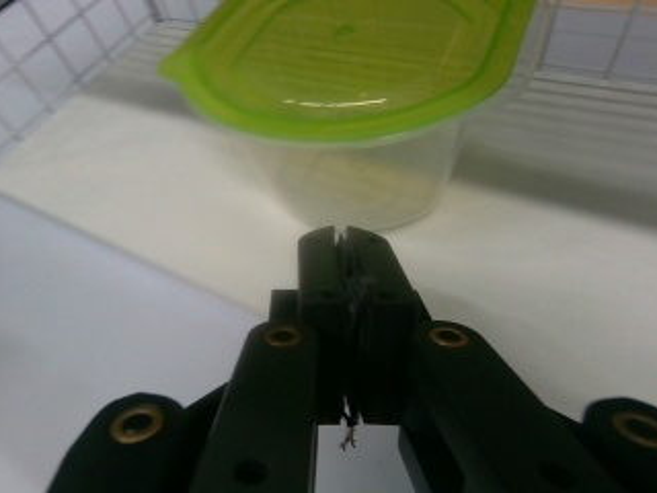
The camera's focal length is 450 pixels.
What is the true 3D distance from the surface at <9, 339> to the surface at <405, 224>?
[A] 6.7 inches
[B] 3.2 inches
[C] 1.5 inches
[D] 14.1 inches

[A]

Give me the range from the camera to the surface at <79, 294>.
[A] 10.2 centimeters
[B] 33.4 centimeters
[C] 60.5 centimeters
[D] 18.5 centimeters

[D]

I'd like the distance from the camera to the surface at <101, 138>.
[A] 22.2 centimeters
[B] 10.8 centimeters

[A]

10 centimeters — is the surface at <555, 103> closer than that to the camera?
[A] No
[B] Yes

[A]

